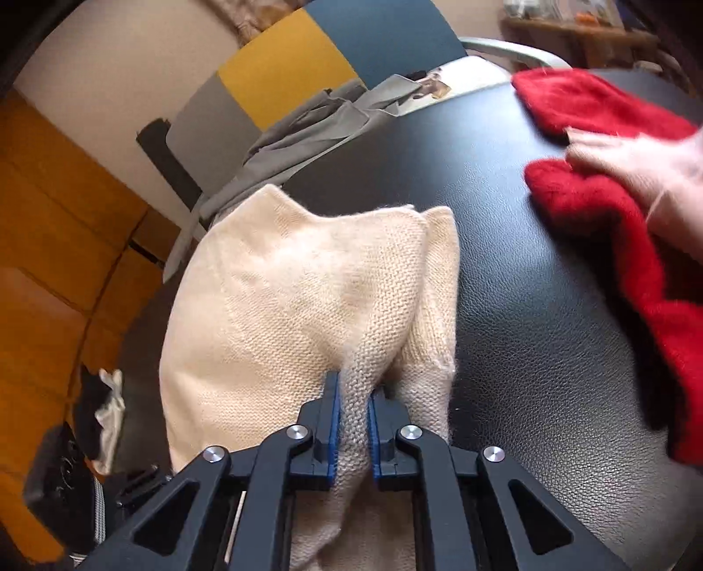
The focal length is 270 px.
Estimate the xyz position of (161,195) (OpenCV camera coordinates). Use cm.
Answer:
(-110.1, -65.4, 119.4)

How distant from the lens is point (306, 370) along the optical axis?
0.133 metres

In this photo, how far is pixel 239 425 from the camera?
133 mm

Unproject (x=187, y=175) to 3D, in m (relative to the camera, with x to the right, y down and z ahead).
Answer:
(-0.735, -0.594, 0.956)

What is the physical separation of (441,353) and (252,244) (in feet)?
0.530

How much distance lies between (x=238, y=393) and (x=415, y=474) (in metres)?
0.114

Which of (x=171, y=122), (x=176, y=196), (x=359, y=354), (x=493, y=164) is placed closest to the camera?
(x=359, y=354)

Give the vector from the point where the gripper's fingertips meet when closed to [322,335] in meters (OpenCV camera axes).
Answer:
(-0.015, -0.022, 0.006)

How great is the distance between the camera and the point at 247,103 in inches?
27.78

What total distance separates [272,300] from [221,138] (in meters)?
1.006

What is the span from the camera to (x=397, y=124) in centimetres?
29.1

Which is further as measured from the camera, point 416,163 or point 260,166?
point 260,166

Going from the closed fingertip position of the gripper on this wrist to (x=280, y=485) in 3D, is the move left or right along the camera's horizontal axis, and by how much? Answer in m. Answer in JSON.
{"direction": "left", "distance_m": 0.018}

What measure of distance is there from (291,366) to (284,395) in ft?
0.050

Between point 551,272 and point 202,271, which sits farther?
point 202,271

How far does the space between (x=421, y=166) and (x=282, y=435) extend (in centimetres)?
23.7

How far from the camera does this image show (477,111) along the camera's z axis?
0.219 metres

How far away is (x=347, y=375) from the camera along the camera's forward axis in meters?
0.106

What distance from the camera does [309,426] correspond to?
85mm

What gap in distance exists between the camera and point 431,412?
0.100 m

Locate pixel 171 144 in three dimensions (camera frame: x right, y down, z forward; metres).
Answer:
(-0.769, -0.701, 0.814)

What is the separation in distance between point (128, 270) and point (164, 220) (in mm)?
446

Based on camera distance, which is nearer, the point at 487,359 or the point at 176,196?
the point at 487,359

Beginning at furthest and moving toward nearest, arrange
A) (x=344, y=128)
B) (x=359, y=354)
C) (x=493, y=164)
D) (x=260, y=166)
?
1. (x=260, y=166)
2. (x=344, y=128)
3. (x=493, y=164)
4. (x=359, y=354)

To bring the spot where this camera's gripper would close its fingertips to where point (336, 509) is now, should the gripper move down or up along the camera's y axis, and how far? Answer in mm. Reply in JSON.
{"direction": "down", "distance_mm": 44}

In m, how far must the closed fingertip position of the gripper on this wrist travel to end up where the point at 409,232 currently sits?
0.083

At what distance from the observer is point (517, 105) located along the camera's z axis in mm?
192
